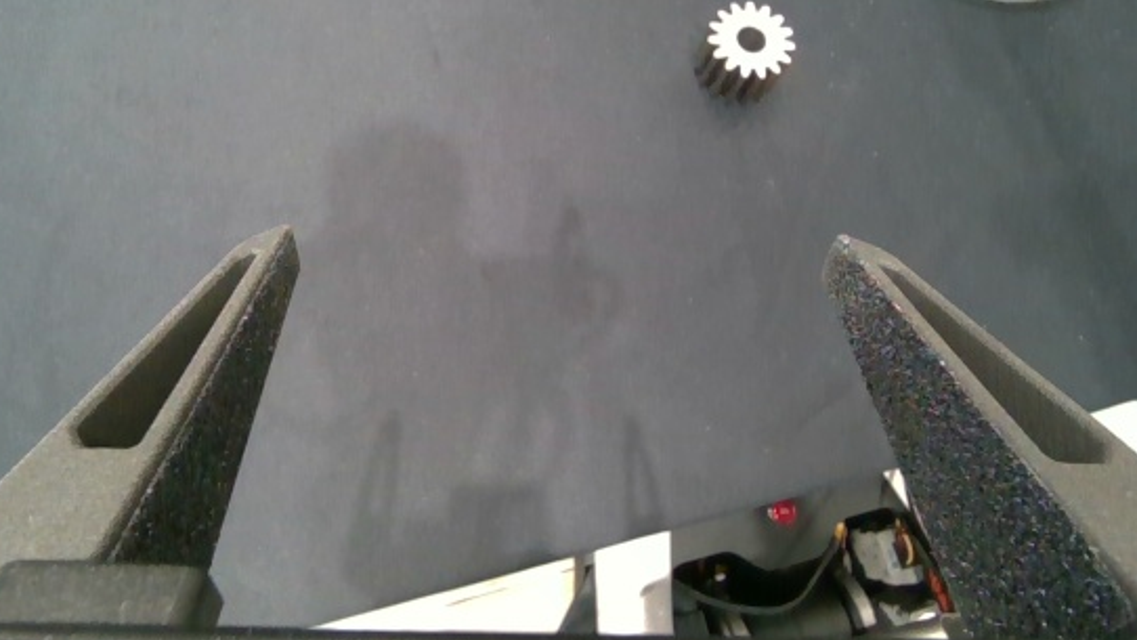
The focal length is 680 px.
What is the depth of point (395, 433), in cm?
29.9
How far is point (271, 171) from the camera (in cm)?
32.7
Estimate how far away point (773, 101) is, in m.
0.347
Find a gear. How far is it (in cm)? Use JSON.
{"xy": [749, 45], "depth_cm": 33.8}
